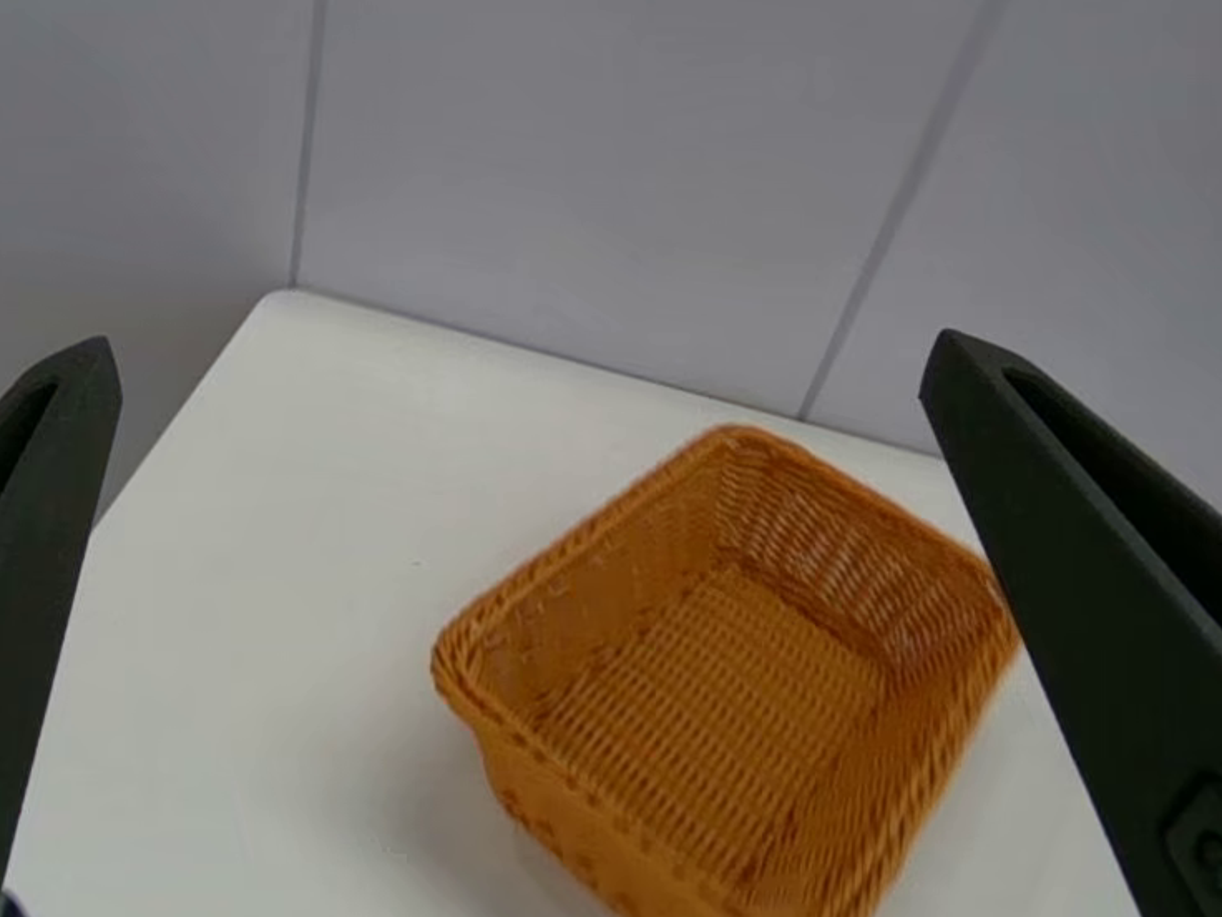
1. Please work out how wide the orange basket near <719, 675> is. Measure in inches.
7.9
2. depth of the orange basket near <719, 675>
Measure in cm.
59.4
